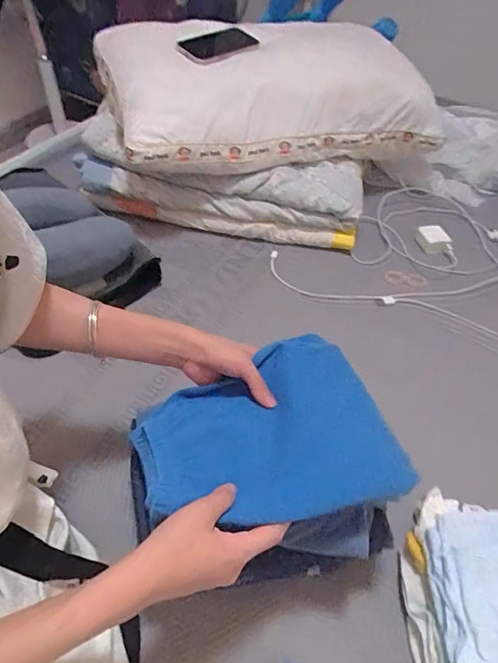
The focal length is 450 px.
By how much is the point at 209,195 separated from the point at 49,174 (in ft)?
1.17

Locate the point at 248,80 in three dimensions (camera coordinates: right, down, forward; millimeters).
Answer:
(-2, -493, 886)

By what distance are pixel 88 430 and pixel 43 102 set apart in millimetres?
1762

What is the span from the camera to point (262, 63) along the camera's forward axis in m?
0.87

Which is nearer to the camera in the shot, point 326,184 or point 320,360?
point 320,360

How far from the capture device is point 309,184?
0.86m

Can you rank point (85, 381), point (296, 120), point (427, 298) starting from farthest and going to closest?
point (296, 120), point (427, 298), point (85, 381)

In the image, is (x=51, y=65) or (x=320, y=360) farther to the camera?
(x=51, y=65)

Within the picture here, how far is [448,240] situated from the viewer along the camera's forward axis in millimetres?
901

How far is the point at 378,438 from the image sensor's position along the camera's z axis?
418 mm

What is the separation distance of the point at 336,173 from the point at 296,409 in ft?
1.97

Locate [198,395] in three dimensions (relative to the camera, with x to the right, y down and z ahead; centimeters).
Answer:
(-5.4, 7.0, 48.0)

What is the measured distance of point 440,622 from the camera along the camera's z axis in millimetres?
438

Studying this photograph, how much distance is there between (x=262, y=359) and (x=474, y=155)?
3.144 ft

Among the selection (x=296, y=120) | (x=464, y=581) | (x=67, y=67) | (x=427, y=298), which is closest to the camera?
(x=464, y=581)

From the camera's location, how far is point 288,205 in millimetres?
857

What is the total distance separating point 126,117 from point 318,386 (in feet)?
1.94

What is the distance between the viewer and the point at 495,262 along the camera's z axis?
90.5 centimetres

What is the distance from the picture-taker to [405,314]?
0.80 m

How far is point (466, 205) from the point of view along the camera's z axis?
1058mm

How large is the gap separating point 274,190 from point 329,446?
56.9 cm

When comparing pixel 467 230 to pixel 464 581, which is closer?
pixel 464 581

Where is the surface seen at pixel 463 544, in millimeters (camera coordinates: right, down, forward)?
(230, 230, 480)
